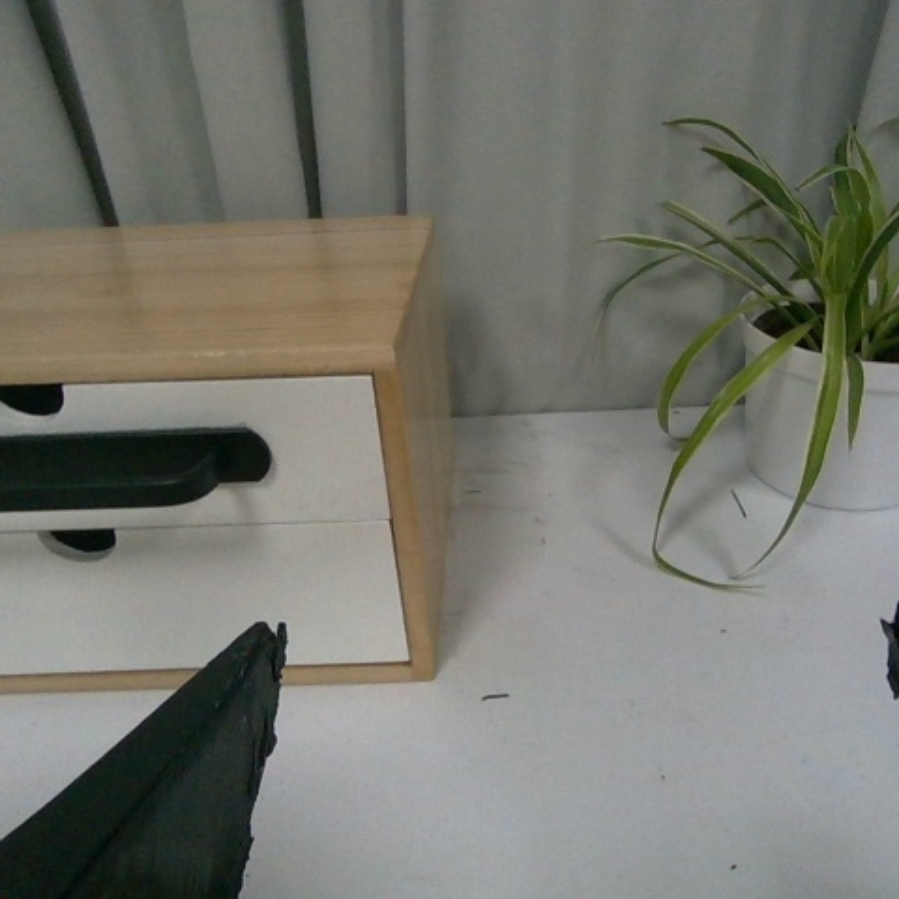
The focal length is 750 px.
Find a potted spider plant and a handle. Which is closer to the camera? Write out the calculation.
Potted spider plant: at (856, 394), depth ≈ 45.1 cm
Handle: at (124, 469), depth ≈ 33.3 cm
Compare the depths: 33.3 < 45.1
Answer: handle
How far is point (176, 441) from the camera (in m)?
0.341
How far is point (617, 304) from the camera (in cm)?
64.1
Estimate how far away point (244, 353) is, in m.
0.326
